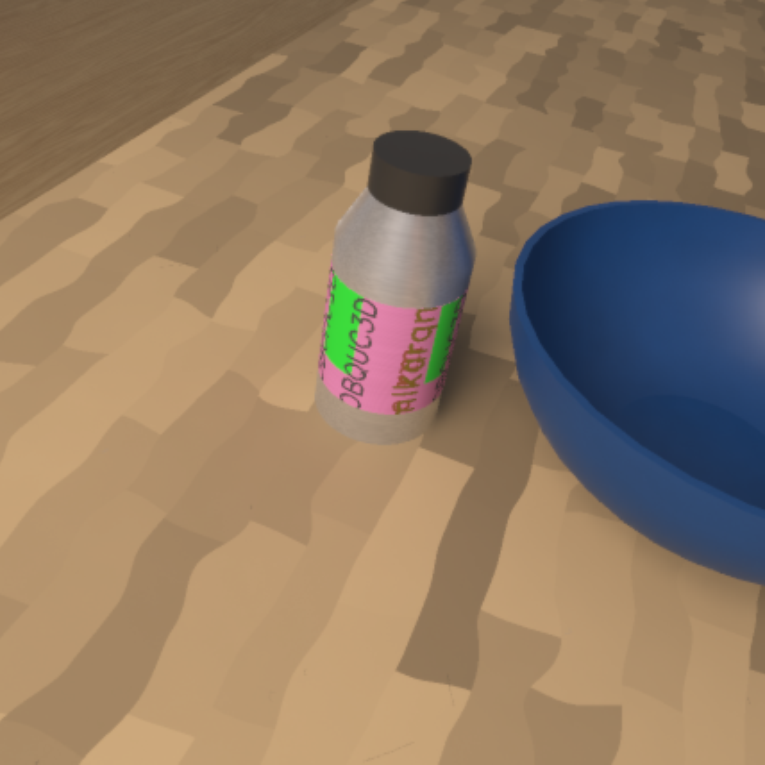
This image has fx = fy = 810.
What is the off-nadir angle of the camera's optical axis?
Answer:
~49°
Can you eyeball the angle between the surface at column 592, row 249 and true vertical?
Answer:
~20°
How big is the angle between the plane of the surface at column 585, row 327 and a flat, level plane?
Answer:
~47°
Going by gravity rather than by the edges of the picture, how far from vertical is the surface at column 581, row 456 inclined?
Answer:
~21°
